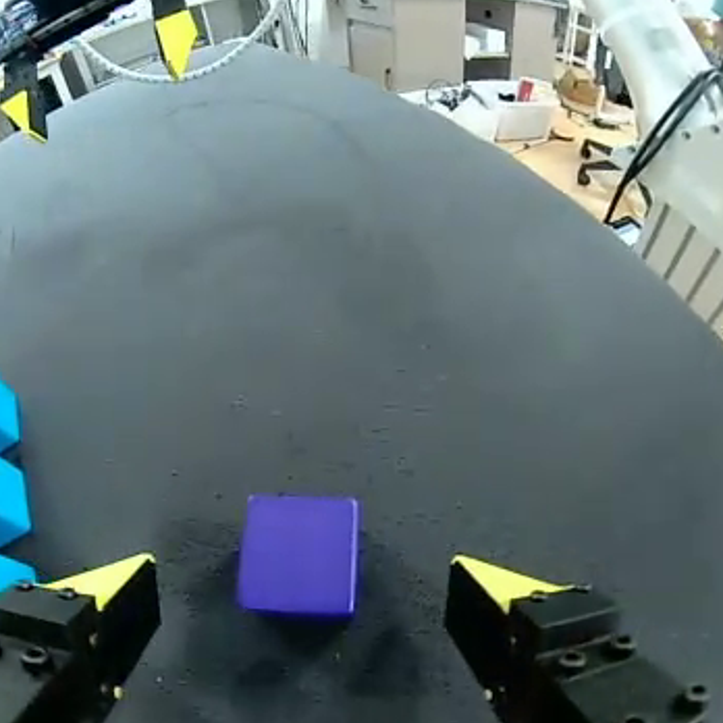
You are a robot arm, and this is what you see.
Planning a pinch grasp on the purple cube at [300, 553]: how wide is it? About 1.2 inches.
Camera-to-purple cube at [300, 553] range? The purple cube at [300, 553] sits about 4.1 inches away.
